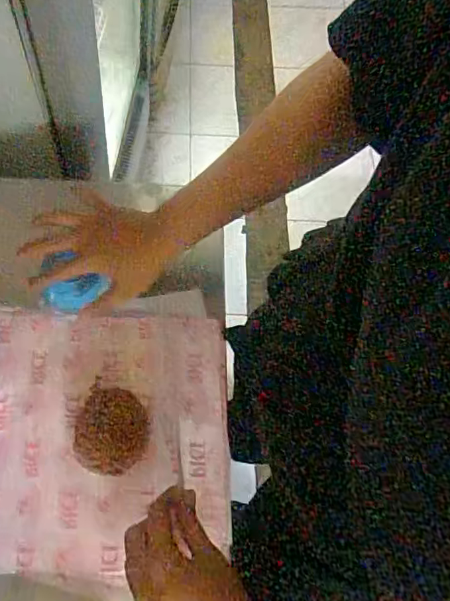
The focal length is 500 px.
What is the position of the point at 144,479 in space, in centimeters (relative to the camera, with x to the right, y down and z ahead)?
(-9.3, 17.9, 57.0)

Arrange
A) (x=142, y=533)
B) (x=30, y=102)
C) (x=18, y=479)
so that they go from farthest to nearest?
(x=30, y=102), (x=18, y=479), (x=142, y=533)

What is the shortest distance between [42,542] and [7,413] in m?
0.131

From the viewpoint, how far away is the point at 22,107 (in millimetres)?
639

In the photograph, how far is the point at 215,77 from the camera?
1.944 meters

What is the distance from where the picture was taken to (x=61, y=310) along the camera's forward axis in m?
0.589

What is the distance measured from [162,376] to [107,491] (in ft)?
0.425

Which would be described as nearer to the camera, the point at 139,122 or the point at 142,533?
the point at 142,533

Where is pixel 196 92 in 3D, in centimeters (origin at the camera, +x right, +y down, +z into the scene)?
(-11.7, -83.6, 189.4)

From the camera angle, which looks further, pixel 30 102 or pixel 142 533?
pixel 30 102

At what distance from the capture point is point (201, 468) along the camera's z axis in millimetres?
594

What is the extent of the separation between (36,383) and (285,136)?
39.1 centimetres

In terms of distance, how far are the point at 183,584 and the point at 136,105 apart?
1.395 meters

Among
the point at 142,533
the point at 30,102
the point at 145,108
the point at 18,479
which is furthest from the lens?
the point at 145,108

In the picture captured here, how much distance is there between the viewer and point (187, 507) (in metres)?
0.517

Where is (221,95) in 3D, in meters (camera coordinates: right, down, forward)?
(-0.018, -0.853, 1.975)

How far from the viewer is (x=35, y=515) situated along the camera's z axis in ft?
1.826

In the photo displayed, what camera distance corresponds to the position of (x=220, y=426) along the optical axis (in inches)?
23.89

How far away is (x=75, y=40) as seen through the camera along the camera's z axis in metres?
0.532

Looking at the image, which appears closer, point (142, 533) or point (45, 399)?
point (142, 533)

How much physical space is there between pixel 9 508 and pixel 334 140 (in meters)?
0.495

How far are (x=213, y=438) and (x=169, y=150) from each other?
136.7cm

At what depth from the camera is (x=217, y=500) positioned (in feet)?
1.943
